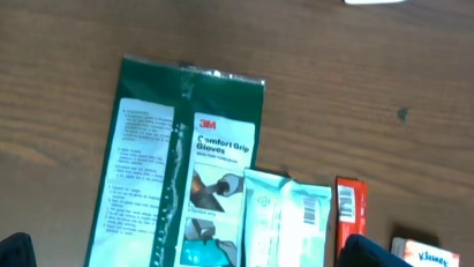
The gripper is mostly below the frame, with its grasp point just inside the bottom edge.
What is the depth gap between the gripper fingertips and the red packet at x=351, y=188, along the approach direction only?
0.221 meters
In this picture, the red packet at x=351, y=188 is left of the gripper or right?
Right
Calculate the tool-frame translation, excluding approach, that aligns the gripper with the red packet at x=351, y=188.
Right: 0.159 meters, down: 0.141 meters
